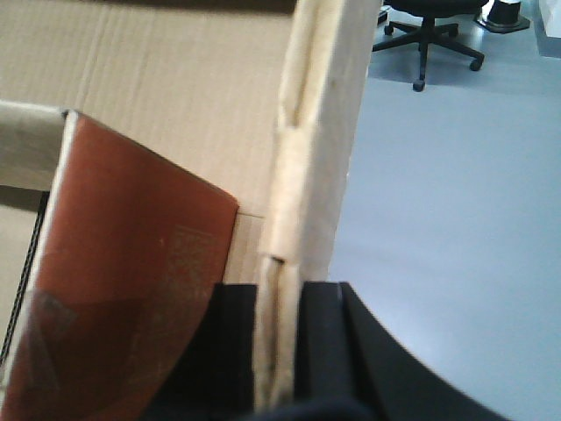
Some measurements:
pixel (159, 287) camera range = 0.225 meters.
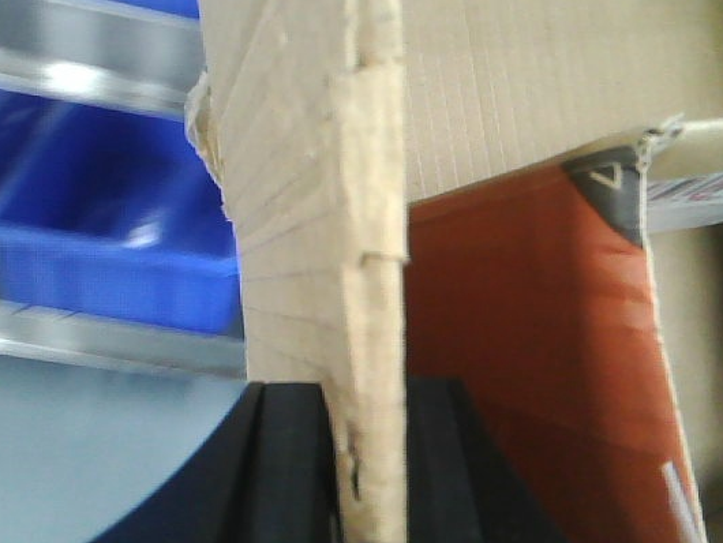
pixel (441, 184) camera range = 0.291 meters.
